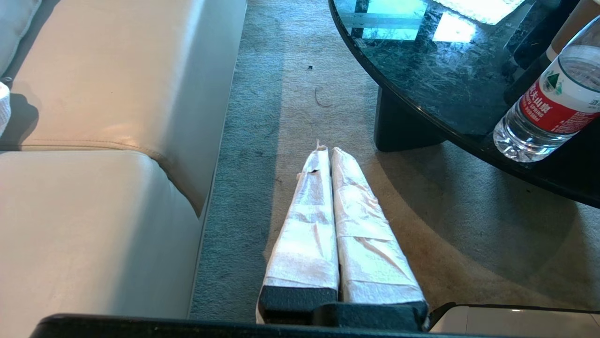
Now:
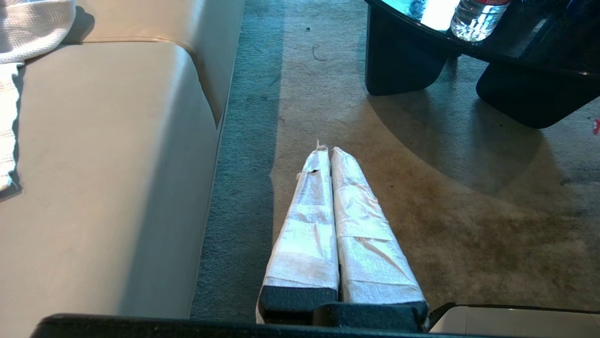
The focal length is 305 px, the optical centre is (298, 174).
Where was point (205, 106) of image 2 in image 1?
[181, 211]
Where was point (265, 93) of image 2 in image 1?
[260, 147]
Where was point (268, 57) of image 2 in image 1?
[266, 102]
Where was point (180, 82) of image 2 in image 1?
[139, 215]
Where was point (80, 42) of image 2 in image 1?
[19, 145]
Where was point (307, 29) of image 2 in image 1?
[309, 67]
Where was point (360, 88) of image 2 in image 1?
[368, 142]
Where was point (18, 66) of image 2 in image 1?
out of view
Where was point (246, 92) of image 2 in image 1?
[239, 145]
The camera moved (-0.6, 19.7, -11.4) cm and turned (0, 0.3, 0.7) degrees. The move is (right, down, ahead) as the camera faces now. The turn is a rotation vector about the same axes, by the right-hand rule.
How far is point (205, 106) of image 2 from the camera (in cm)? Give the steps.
Same point in image 1: (181, 211)
Lens distortion: small
Corrected for the turn = (181, 211) rotated by (0, -0.3, -0.7) degrees = (180, 213)
Disparity in y = 213 − 106 = 107 px
Pixels from centre = 213 − 174 = 39 px
Depth = (focal length × move down − pixels from centre × move ahead) / disparity = (305 × 19.7 − 39 × (-11.4)) / 107 = (6008.5 − (-444.6)) / 107 = 6453.1 / 107 = 60.3 cm
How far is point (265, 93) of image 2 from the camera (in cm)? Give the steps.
Same point in image 1: (260, 147)
Lens distortion: small
Corrected for the turn = (260, 147) rotated by (0, -0.3, -0.7) degrees = (258, 147)
Disparity in y = 147 − 93 = 54 px
Pixels from centre = 147 − 174 = -27 px
Depth = (focal length × move down − pixels from centre × move ahead) / disparity = (305 × 19.7 − (-27) × (-11.4)) / 54 = (6008.5 − 307.8) / 54 = 5700.7 / 54 = 105.6 cm
